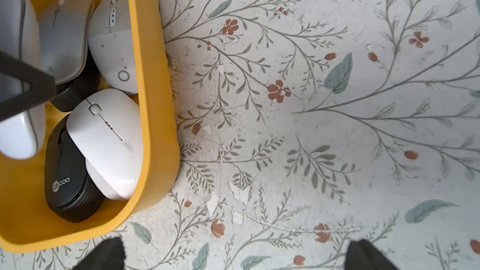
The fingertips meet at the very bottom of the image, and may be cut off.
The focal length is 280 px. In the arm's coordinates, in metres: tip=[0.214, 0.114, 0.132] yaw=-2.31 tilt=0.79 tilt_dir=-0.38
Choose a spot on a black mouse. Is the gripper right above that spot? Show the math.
Black mouse: pixel (68, 178)
Going straight down, the gripper lands at: (294, 211)
Offset right in the picture ≈ -0.189 m
Offset up in the picture ≈ 0.020 m
Picture right, in the arm's axes = (cos(yaw), sin(yaw)) = (cos(-2.31), sin(-2.31)) = (-0.674, -0.739)
Picture up, in the arm's axes = (-sin(yaw), cos(yaw)) = (0.739, -0.674)
Move = offset right × picture right + offset up × picture up = -0.189 × (-0.674, -0.739) + 0.020 × (0.739, -0.674) = (0.142, 0.126) m
Goal = tip + move = (0.214, 0.114) + (0.142, 0.126) = (0.356, 0.240) m
Length of the move = √(0.142² + 0.126²) = 0.190 m
Lined up (within 0.02 m)? 0.190 ≥ 0.02, so no
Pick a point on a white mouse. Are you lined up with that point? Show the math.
White mouse: pixel (107, 141)
Going straight down, the gripper lands at: (294, 211)
Offset right in the picture ≈ -0.139 m
Offset up in the picture ≈ 0.048 m
Picture right, in the arm's axes = (cos(yaw), sin(yaw)) = (cos(-2.31), sin(-2.31)) = (-0.674, -0.739)
Picture up, in the arm's axes = (-sin(yaw), cos(yaw)) = (0.739, -0.674)
Move = offset right × picture right + offset up × picture up = -0.139 × (-0.674, -0.739) + 0.048 × (0.739, -0.674) = (0.129, 0.070) m
Goal = tip + move = (0.214, 0.114) + (0.129, 0.070) = (0.343, 0.184) m
Length of the move = √(0.129² + 0.070²) = 0.147 m
Lined up (within 0.02 m)? 0.147 ≥ 0.02, so no
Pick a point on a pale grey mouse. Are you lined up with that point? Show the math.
Pale grey mouse: pixel (15, 137)
Going straight down, the gripper lands at: (294, 211)
Offset right in the picture ≈ -0.172 m
Offset up in the picture ≈ 0.046 m
Picture right, in the arm's axes = (cos(yaw), sin(yaw)) = (cos(-2.31), sin(-2.31)) = (-0.674, -0.739)
Picture up, in the arm's axes = (-sin(yaw), cos(yaw)) = (0.739, -0.674)
Move = offset right × picture right + offset up × picture up = -0.172 × (-0.674, -0.739) + 0.046 × (0.739, -0.674) = (0.150, 0.096) m
Goal = tip + move = (0.214, 0.114) + (0.150, 0.096) = (0.364, 0.210) m
Length of the move = √(0.150² + 0.096²) = 0.178 m
Lined up (within 0.02 m)? 0.178 ≥ 0.02, so no
